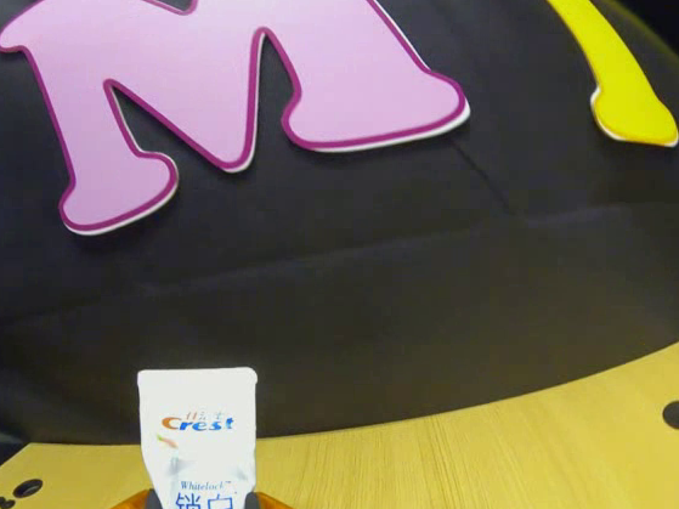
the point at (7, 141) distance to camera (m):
0.262
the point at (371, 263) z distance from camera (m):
0.338
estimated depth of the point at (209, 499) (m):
0.103
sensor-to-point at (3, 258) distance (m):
0.294
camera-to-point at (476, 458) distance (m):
0.337
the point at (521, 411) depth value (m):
0.394
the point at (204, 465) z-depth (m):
0.110
